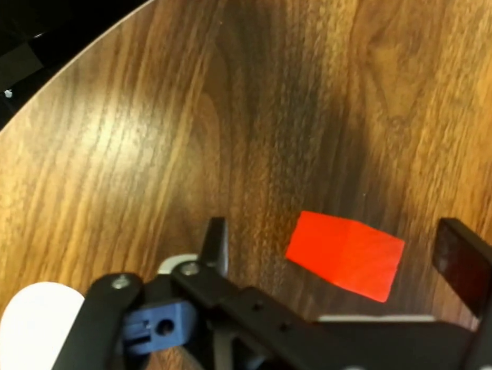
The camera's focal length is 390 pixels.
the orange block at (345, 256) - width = 3 centimetres
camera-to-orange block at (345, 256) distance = 17 centimetres
